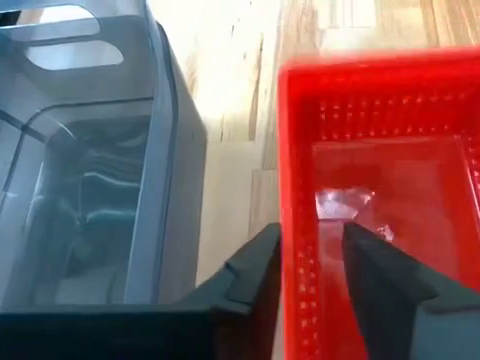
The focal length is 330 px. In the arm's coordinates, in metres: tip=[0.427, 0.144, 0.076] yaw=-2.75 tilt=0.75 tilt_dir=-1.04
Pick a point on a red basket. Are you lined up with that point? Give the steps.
Red basket: at (425, 133)
Spot straight below the gripper: (323, 269)
Error right in the picture ~ 0.066 m
Error up in the picture ~ 0.078 m
Picture right, in the arm's axes = (cos(yaw), sin(yaw)) = (cos(-2.75), sin(-2.75)) = (-0.924, -0.382)
Picture up, in the arm's axes = (-sin(yaw), cos(yaw)) = (0.382, -0.924)
Move = error right * picture right + error up * picture up = 0.066 * (-0.924, -0.382) + 0.078 * (0.382, -0.924) = (-0.031, -0.097) m
Target = tip + move = (0.427, 0.144) + (-0.031, -0.097) = (0.396, 0.047) m
Length of the move = sqrt((-0.031)**2 + (-0.097)**2) = 0.102 m
Lined up (within 0.02 m)? 0.102 >= 0.02, so no
